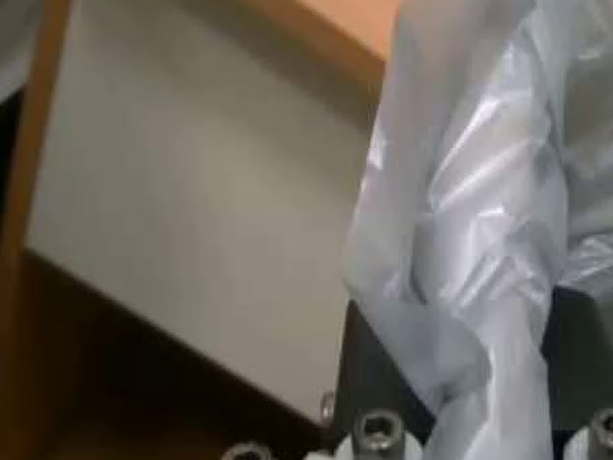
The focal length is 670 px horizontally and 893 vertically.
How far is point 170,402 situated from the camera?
2.139ft

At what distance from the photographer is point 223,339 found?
0.37 meters

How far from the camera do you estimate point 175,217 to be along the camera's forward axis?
0.35 m

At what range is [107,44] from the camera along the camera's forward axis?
32.9 centimetres

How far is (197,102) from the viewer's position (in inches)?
12.90

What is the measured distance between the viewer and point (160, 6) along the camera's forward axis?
316mm

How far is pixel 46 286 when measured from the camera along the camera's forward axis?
429 millimetres

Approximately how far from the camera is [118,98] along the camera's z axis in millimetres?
337

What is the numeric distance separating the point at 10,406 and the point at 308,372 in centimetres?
20.9

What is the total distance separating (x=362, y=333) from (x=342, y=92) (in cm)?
19.5

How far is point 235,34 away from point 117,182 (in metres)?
0.09

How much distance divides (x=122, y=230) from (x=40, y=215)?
0.05 metres

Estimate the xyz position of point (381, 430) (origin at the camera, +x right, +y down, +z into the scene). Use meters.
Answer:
(0.012, 0.024, 0.103)

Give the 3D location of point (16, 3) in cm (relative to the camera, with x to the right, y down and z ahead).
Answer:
(-17.6, -10.5, 44.1)

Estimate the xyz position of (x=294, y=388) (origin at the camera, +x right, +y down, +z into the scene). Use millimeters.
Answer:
(-5, 66, 368)

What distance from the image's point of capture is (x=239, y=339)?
1.202ft
